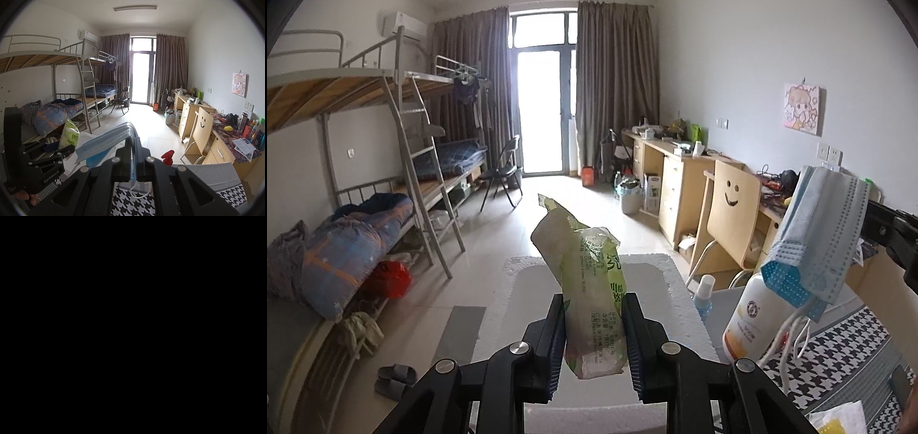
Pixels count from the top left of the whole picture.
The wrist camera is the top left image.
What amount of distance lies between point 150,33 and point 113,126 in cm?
319.6

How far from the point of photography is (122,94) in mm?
2936

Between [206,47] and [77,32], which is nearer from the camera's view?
[206,47]

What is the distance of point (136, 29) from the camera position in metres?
2.810

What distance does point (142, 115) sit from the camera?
2.766 metres

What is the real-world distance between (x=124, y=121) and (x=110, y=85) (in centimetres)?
170.4

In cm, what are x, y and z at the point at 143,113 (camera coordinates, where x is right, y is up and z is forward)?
(30.2, -15.6, 285.7)

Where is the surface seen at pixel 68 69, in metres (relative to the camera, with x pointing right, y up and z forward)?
(-1.694, 1.026, 2.174)

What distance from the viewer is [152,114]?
288.5 cm

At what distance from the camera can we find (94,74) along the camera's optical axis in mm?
3408

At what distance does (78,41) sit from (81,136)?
3169mm

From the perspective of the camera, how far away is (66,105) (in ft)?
4.679

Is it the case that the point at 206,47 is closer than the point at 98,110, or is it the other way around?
the point at 206,47

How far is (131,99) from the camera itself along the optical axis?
3746 mm

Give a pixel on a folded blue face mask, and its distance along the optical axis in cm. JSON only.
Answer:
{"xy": [105, 141], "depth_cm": 10.6}

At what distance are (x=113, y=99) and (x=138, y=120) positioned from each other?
3.592 ft

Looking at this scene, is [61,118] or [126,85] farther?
[126,85]

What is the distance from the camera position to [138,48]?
3198 millimetres
